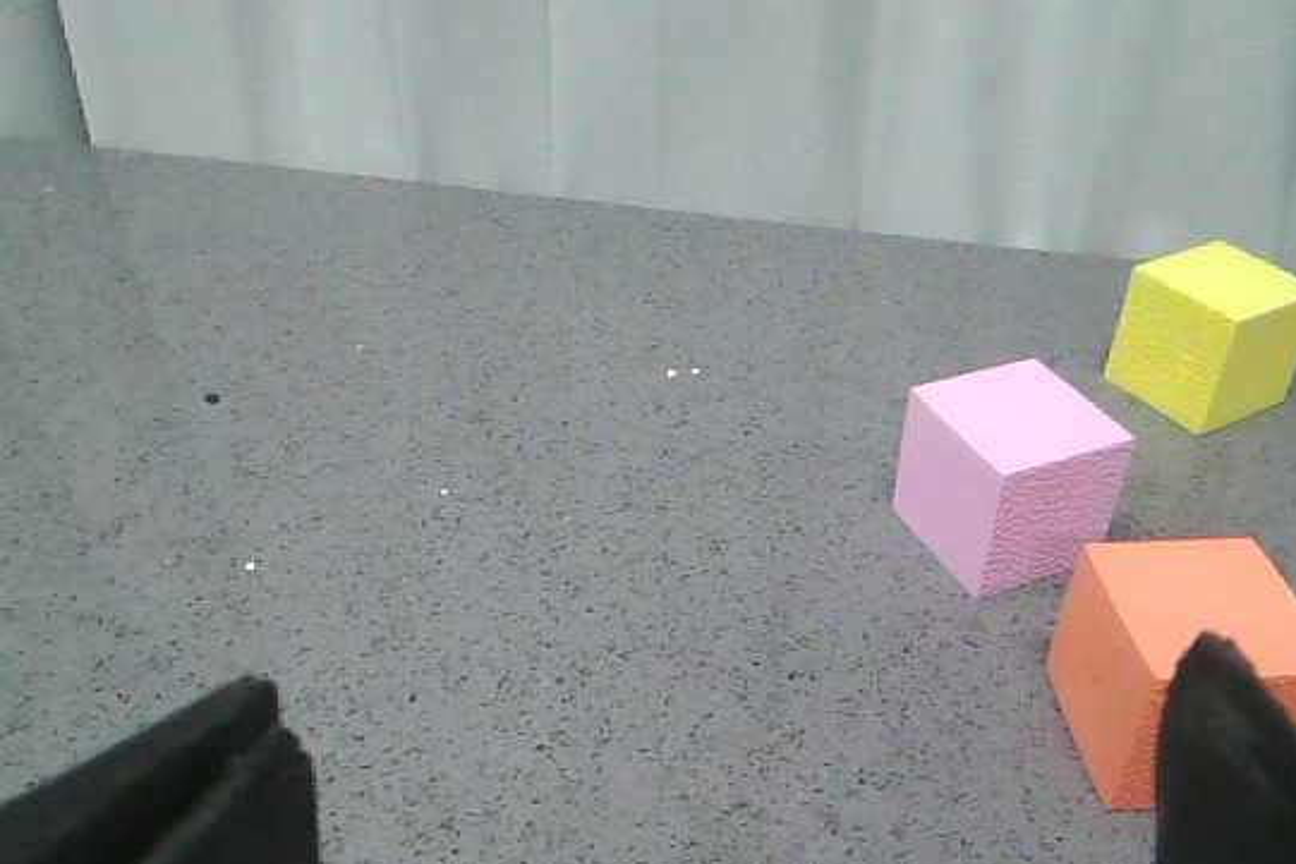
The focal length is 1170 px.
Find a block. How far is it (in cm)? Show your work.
Position in the image: (1215, 324)
Edges: (1124, 305), (1294, 370)
Apparent size = √((1294 − 1124)² + (370 − 305)²) = 182 px
Actual size ≈ 8.6 cm
Distance from the camera = focal length × actual size / apparent size = 1170 × 8.6 / 182 = 55.3 cm
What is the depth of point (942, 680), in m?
0.413
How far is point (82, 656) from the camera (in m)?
0.399
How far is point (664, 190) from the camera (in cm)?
70.7
